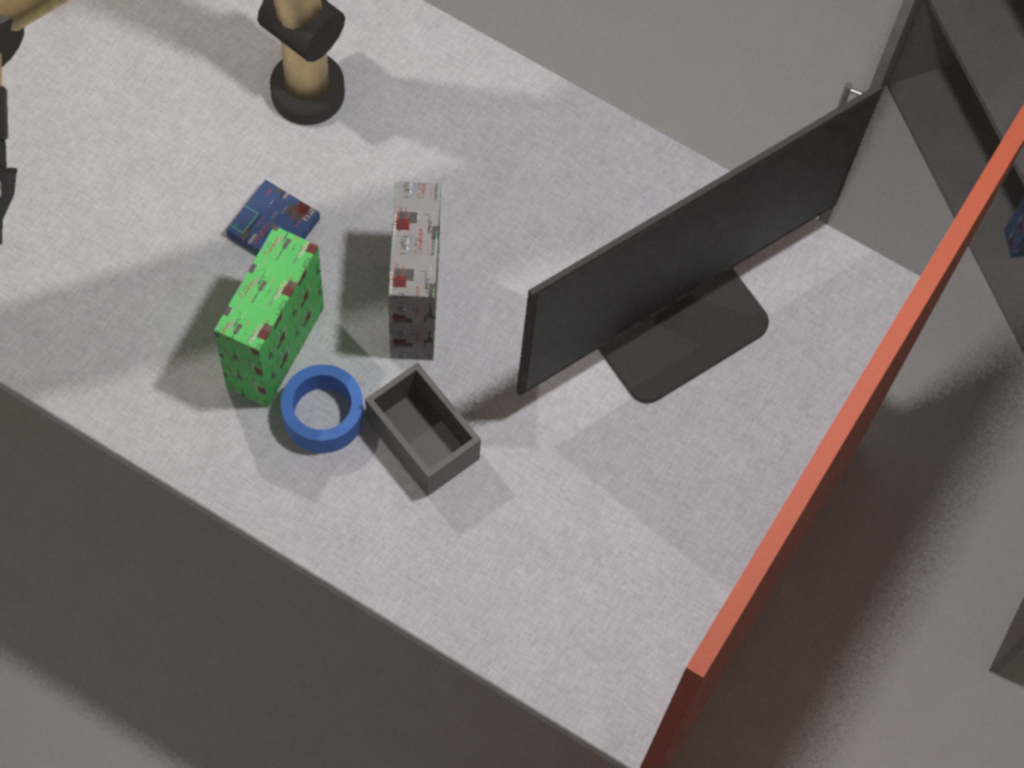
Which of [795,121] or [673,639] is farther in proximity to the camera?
[795,121]

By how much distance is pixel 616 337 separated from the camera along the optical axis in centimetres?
281.7

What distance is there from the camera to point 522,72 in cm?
304.8

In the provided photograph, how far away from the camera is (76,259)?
2.912 metres

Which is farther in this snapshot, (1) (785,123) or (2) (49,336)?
(1) (785,123)

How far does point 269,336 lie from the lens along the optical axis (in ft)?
8.809

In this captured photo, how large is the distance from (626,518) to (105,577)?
1.000 m

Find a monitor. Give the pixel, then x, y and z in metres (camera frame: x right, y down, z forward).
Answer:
[684,265], at (0.217, -0.149, 2.731)

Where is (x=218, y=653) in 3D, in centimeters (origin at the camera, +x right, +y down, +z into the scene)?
(-45.6, 41.9, 337.3)

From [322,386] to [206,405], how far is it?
0.504 feet

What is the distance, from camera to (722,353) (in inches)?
113.76

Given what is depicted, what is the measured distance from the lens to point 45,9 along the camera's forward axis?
8.133 ft

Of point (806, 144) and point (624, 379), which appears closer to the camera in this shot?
point (806, 144)

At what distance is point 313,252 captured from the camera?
8.919 ft

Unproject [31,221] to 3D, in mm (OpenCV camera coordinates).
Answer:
(-649, -220, 2930)

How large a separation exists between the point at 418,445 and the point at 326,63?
0.540 meters

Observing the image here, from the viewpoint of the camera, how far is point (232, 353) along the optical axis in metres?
2.719

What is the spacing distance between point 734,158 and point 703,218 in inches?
44.92
